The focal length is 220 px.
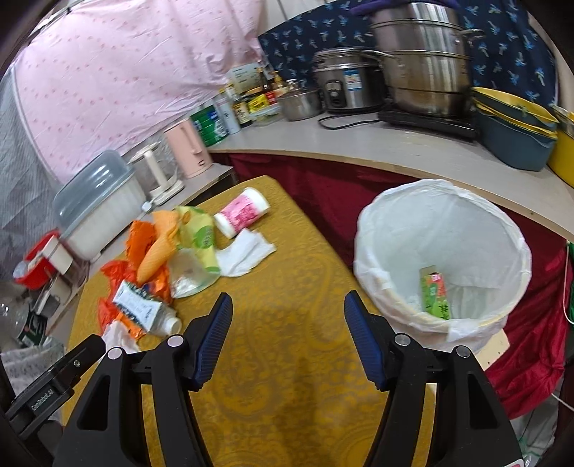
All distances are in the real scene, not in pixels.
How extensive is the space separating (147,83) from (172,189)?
55.8cm

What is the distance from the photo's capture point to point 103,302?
296mm

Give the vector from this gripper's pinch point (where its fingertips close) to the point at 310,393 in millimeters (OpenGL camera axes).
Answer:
(20, -111, -50)

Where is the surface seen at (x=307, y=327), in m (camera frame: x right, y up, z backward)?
(0.021, -0.095, -0.233)

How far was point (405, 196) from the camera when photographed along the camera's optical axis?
1.041 ft

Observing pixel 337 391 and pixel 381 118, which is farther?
pixel 381 118

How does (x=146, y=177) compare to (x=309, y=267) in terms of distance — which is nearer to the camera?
(x=309, y=267)

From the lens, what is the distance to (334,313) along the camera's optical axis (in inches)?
9.29

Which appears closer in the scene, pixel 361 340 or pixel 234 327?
pixel 361 340

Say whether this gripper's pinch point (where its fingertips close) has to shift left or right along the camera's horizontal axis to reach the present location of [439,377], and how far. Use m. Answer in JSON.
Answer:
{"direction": "right", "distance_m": 0.056}

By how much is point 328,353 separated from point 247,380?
92 mm

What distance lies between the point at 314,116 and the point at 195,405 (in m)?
0.936

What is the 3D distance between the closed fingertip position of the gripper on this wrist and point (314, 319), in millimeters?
123

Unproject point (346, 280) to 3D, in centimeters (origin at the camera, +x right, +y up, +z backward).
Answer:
(7.1, -4.8, -26.4)

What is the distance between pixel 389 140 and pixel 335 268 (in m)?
0.368

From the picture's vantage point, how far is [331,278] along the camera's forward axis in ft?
0.890

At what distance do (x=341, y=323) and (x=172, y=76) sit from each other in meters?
1.175

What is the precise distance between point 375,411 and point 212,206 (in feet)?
1.688

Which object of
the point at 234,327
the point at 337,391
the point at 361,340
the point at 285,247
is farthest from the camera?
the point at 285,247

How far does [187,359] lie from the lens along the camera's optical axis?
6.7 cm

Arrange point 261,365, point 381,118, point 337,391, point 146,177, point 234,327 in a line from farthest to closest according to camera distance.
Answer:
point 146,177, point 381,118, point 234,327, point 261,365, point 337,391

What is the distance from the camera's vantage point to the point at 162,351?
6.4 centimetres

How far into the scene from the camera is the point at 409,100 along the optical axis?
42.7cm

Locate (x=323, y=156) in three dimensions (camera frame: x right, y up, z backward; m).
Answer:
(0.082, 0.198, -0.488)

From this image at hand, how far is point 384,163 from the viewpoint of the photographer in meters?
0.383

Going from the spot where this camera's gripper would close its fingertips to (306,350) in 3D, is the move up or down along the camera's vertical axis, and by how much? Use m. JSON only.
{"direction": "down", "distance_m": 0.078}

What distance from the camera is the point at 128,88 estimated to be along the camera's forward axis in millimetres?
606
